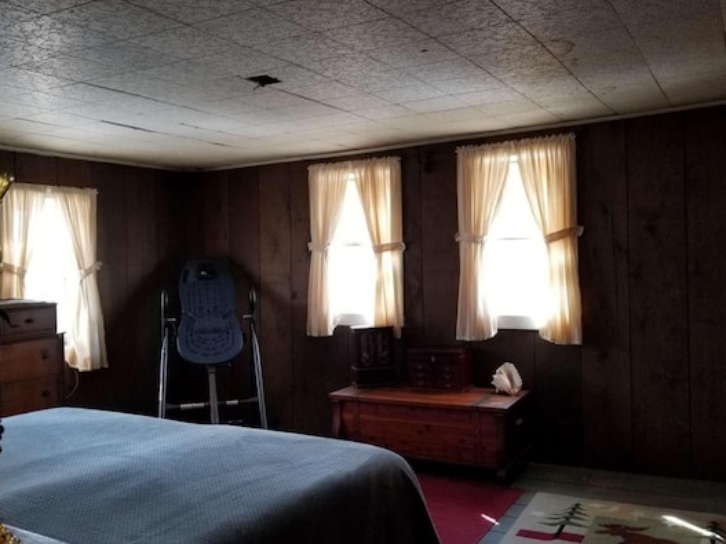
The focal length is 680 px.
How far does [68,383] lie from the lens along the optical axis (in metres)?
5.33

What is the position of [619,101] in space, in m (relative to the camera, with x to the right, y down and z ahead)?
(1.52, -1.01, 4.03)

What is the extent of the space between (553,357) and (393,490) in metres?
2.55

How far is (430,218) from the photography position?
16.9 ft

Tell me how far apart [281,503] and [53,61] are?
85.2 inches

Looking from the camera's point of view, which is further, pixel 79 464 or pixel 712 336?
pixel 712 336

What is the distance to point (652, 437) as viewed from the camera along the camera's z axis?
440 centimetres

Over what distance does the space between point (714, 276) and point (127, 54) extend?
3.58 meters

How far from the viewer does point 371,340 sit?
199 inches

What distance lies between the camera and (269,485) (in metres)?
2.15

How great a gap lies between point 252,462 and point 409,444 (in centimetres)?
238

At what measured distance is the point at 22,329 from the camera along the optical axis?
443 cm

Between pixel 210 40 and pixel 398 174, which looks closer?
pixel 210 40

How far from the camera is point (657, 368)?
4.39 m

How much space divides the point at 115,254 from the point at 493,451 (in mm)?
3497

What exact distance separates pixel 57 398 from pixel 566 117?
3893mm

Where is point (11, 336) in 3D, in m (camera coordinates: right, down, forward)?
(-2.24, 0.41, 4.37)

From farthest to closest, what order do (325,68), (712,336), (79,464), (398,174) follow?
1. (398,174)
2. (712,336)
3. (325,68)
4. (79,464)

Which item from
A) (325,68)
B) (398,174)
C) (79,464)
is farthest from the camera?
(398,174)

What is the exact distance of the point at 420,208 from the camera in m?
5.18

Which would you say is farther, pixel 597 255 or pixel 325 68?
pixel 597 255

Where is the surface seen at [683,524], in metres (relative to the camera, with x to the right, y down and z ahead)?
(1.68, 1.32, 3.55)

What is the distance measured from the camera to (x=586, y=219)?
4587 millimetres
